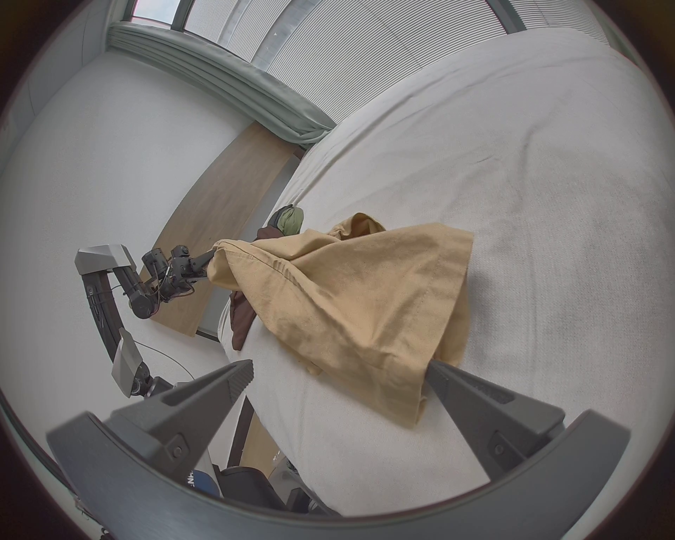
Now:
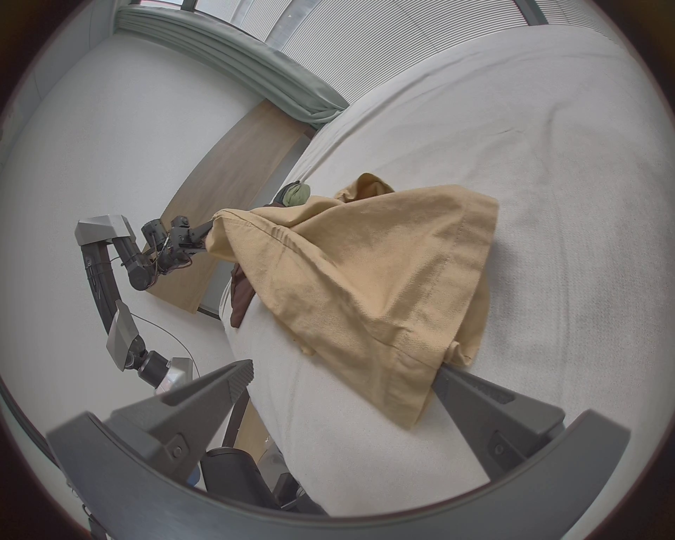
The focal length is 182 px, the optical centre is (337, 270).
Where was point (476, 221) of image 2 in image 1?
[451, 257]
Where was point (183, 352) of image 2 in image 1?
[187, 377]
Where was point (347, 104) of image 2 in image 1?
[334, 124]
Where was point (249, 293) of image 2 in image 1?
[249, 317]
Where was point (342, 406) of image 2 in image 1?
[349, 418]
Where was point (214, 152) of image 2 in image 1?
[207, 175]
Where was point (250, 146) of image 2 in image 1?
[241, 168]
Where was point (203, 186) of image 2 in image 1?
[197, 210]
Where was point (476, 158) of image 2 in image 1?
[456, 188]
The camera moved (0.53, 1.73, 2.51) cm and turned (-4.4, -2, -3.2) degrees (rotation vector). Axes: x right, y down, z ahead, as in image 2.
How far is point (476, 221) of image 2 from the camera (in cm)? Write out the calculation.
Same point in image 1: (451, 257)
Lens distortion: too large to triangulate
Depth by eye ≈ 9.4 cm
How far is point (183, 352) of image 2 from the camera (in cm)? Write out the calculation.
Same point in image 1: (187, 377)
Lens distortion: too large to triangulate
Depth by eye ≈ 79.5 cm
